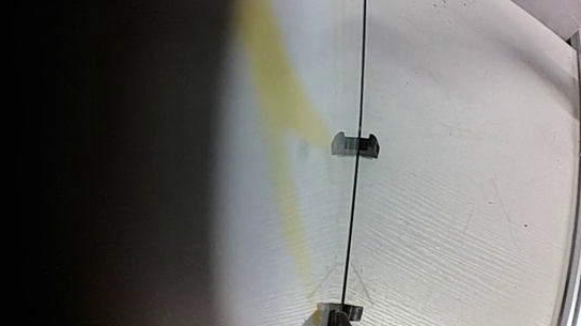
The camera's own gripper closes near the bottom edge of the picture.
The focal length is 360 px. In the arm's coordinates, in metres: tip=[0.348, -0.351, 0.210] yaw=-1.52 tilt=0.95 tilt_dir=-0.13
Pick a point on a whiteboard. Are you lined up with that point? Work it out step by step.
Whiteboard: at (361, 73)
Going straight down, the gripper lands at: (261, 308)
Offset right in the picture ≈ 0.092 m
Offset up in the picture ≈ 0.240 m
Picture right, in the arm's axes = (cos(yaw), sin(yaw)) = (cos(-1.52), sin(-1.52)) = (0.051, -0.999)
Picture up, in the arm's axes = (-sin(yaw), cos(yaw)) = (0.999, 0.051)
Move = offset right * picture right + offset up * picture up = 0.092 * (0.051, -0.999) + 0.240 * (0.999, 0.051) = (0.244, -0.080) m
Target = tip + move = (0.348, -0.351) + (0.244, -0.080) = (0.592, -0.431) m
Length of the move = sqrt(0.244^2 + (-0.080)^2) = 0.257 m
Lined up (within 0.02 m)? 0.257 >= 0.02, so no
